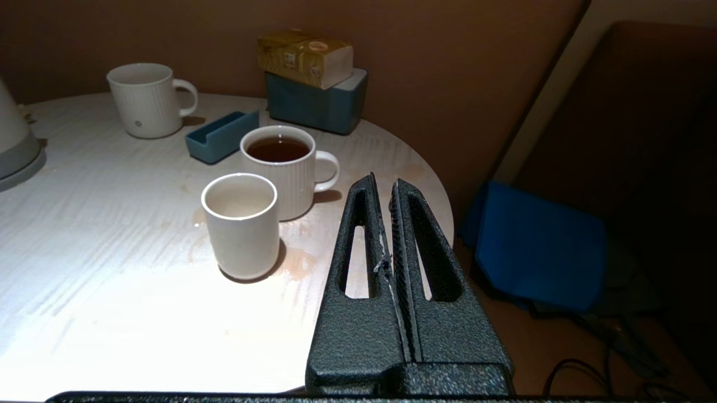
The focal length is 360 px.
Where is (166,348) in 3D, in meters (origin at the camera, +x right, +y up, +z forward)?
(-0.182, -0.136, 0.335)

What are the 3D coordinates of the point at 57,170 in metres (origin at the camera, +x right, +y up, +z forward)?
(-0.443, 0.049, 0.522)

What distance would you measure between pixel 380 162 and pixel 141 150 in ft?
1.27

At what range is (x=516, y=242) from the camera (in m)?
0.78

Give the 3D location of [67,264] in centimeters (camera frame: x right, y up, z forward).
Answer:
(-33.0, -6.9, 40.2)

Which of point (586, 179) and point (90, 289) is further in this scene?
point (586, 179)

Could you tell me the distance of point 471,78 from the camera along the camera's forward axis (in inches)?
29.20

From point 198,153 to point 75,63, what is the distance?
0.43 meters

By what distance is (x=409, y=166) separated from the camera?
0.60 meters

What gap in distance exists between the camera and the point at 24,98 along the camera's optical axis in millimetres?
780

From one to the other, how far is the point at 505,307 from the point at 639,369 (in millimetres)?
279

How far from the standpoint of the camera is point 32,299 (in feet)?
1.20

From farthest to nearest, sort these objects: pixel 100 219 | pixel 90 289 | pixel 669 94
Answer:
1. pixel 669 94
2. pixel 100 219
3. pixel 90 289

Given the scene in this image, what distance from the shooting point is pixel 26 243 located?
42.0 centimetres

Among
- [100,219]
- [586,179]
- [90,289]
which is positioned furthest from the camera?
[586,179]

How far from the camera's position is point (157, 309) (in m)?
0.37

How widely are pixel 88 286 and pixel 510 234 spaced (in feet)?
2.41

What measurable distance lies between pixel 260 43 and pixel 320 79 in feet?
0.42

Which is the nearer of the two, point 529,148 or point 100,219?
point 100,219

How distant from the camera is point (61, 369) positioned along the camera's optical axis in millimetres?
314

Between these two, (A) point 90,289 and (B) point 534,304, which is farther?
(B) point 534,304

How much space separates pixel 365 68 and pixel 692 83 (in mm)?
607

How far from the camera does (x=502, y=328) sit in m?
0.73
